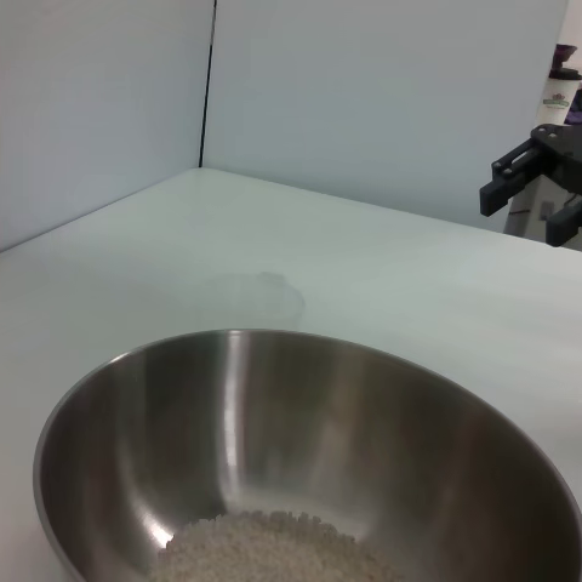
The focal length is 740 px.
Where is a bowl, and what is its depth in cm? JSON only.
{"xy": [302, 406], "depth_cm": 41.5}
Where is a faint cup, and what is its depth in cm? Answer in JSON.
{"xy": [256, 292], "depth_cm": 65.6}
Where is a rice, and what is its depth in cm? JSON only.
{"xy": [278, 547], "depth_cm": 37.8}
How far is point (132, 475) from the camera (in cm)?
38.1
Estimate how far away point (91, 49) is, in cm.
72.0
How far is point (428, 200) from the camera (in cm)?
89.0
